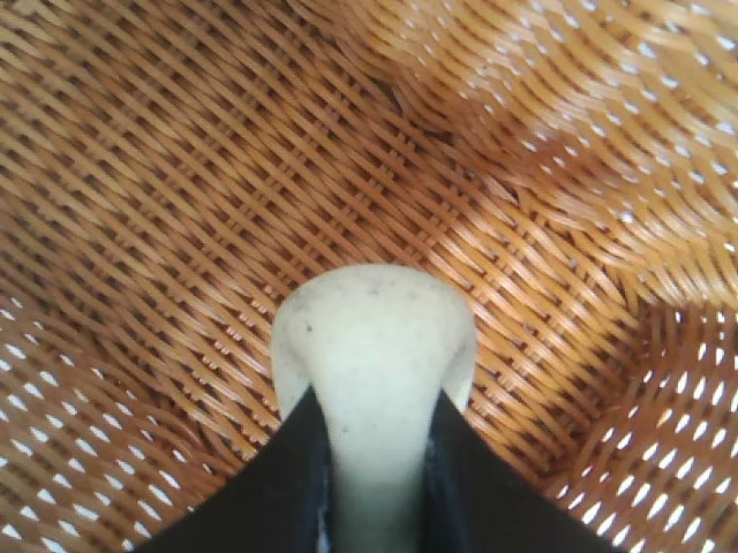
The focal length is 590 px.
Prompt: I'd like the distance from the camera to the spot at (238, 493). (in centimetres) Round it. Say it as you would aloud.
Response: Eight centimetres.

